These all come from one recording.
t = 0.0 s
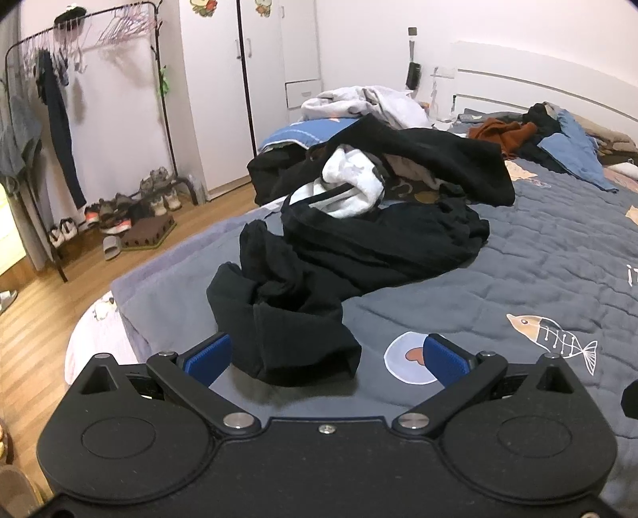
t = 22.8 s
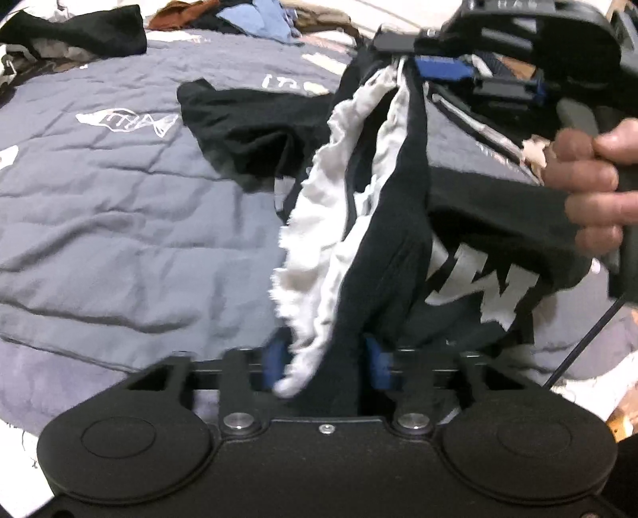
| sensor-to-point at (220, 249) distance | 0.7ft |
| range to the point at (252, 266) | 0.7ft |
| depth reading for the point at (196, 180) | 0.8ft |
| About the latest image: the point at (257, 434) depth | 0.2ft |
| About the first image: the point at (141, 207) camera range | 5.2ft |
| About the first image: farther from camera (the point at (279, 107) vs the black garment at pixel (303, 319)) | the point at (279, 107) |
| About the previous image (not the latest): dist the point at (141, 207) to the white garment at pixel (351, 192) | 5.5ft |
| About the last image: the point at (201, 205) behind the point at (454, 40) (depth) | 0.3ft |
